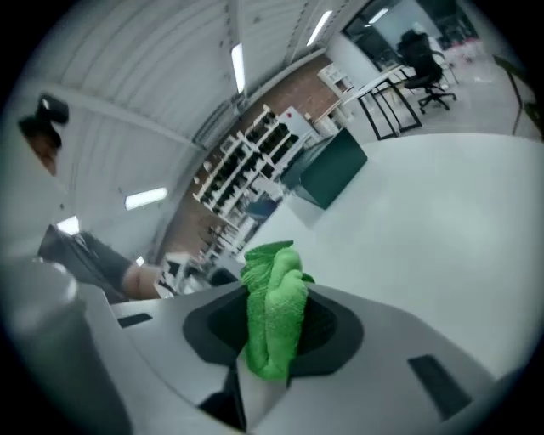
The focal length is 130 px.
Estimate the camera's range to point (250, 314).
7.6 centimetres
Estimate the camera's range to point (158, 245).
392.2 centimetres
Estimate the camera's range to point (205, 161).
339.9 centimetres
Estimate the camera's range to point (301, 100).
321.3 centimetres
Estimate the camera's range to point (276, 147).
310.8 centimetres
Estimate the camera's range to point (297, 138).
308.4 centimetres
